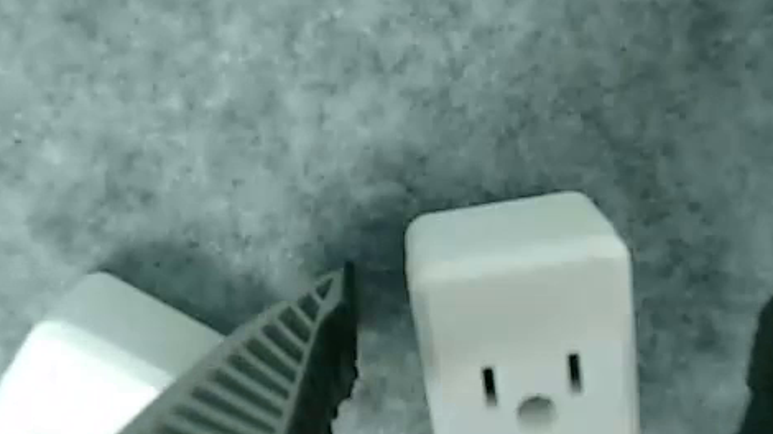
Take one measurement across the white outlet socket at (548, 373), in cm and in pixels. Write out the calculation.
Real size ≈ 3.3 cm
Endpoints: (426, 393), (635, 360)
Size in pixels = √((635 - 426)² + (393 - 360)²) = 212 px
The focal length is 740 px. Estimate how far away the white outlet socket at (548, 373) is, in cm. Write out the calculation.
Depth = focal length × real size / size in pixels = 740 × 3.3 / 212 = 11.5 cm
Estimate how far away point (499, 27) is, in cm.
11.7
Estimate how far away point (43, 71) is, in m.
0.116
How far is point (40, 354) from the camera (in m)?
0.111
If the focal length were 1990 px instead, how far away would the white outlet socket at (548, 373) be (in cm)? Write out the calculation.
Depth = focal length × real size / size in pixels = 1990 × 3.3 / 212 = 31.0 cm
